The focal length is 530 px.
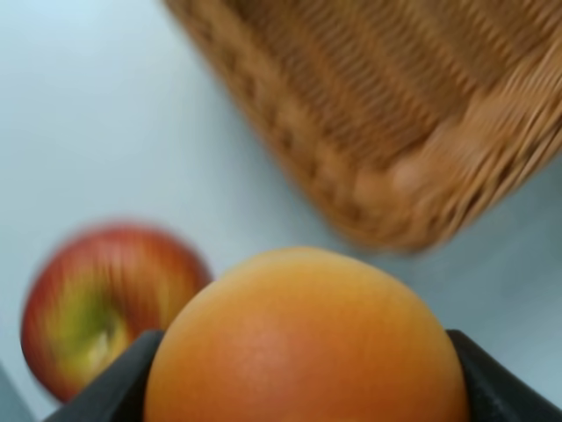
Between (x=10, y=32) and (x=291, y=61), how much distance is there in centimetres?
14.9

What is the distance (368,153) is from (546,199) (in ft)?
0.296

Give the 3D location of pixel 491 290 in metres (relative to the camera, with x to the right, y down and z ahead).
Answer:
(0.103, 0.039, 0.265)

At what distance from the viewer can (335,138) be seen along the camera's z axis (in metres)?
0.269

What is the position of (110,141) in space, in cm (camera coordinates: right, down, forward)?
(-8.9, -3.6, 27.8)

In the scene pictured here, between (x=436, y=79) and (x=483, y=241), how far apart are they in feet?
0.274

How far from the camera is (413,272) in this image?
0.871ft

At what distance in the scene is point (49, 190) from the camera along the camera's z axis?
0.278 metres

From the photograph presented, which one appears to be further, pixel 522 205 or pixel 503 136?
pixel 522 205

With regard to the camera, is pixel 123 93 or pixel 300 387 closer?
pixel 300 387

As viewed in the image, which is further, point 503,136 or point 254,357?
point 503,136

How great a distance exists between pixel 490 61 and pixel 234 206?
146mm

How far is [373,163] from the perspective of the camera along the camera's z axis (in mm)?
268

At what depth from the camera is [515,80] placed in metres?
0.261

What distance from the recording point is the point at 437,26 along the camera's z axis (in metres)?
0.270

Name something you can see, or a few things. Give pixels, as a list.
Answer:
- apple (97, 303)
- orange (307, 338)

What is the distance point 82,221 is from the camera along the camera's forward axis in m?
0.276

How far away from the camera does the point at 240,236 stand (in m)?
0.268
